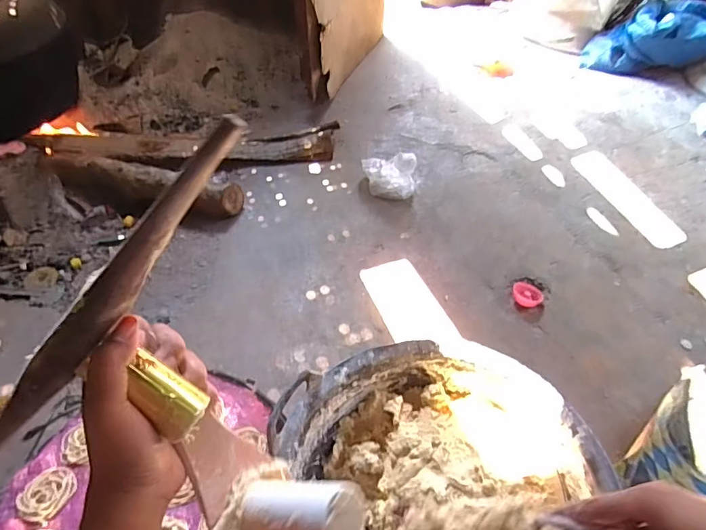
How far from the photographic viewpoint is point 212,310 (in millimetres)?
1031

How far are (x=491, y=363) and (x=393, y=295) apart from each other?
12.92 inches

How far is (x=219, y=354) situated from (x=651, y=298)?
2.974 feet

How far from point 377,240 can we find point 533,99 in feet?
2.80

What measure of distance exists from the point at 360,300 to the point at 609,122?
1.05 metres

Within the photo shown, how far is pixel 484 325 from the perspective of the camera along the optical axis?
3.214ft

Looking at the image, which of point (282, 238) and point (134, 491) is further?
point (282, 238)

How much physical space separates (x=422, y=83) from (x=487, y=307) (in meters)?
1.03

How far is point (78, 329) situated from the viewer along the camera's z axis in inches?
10.39

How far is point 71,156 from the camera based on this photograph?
134.3 cm

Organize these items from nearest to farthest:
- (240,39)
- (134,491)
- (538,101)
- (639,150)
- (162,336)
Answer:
(134,491), (162,336), (639,150), (538,101), (240,39)

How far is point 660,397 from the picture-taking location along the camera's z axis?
799mm

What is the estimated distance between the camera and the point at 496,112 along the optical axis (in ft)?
5.09

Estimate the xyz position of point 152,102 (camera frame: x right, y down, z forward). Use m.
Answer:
(-0.660, -0.535, 1.571)

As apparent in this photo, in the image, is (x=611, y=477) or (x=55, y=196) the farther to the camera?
(x=55, y=196)

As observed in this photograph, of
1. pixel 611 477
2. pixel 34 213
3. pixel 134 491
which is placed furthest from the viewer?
pixel 34 213

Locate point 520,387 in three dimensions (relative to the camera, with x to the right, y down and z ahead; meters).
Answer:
(0.246, 0.180, 0.704)

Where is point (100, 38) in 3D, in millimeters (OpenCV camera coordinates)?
(-930, -835, 1762)

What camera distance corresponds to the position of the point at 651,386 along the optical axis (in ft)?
2.81

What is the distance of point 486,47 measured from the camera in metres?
2.01

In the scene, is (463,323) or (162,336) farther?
(463,323)

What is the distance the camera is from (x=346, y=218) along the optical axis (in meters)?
1.21

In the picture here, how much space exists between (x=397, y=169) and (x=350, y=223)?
20.3cm
